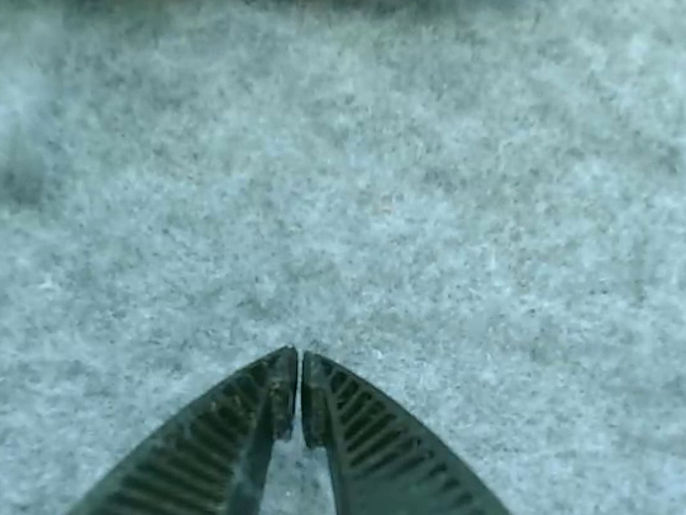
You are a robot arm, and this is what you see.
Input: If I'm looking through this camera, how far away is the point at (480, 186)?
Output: 14.3 cm
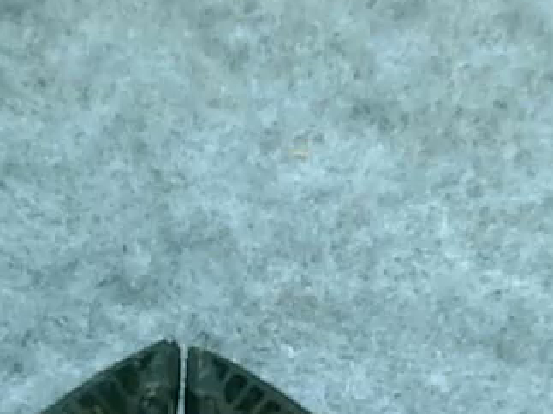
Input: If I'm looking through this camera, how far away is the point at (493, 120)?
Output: 14.6 cm
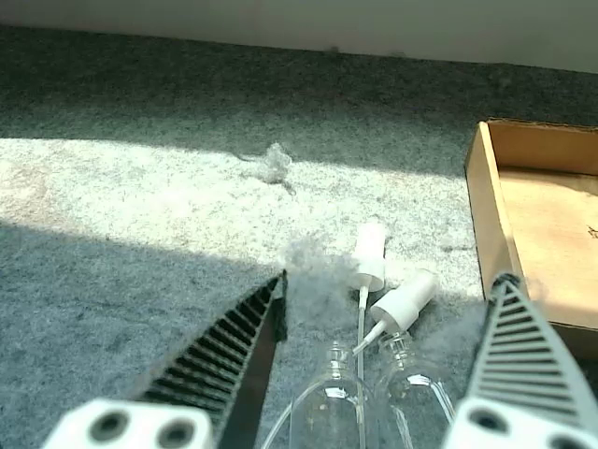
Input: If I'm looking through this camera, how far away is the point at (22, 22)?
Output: 43.5 cm
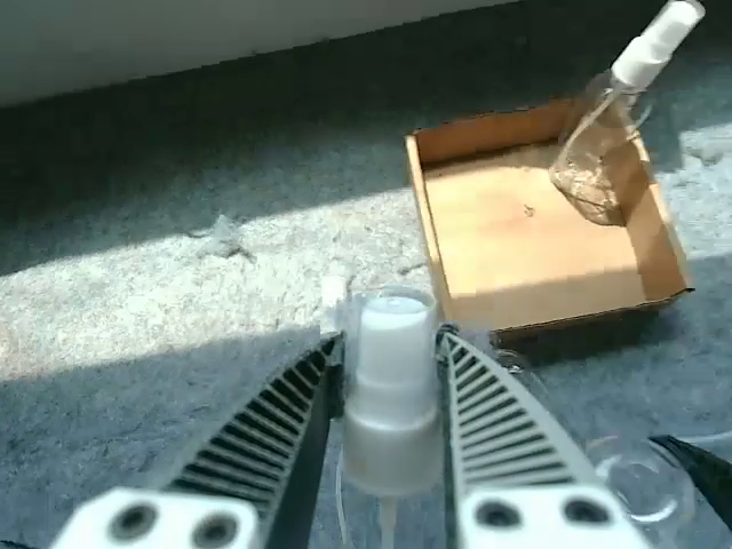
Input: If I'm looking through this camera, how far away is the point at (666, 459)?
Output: 32.1 cm
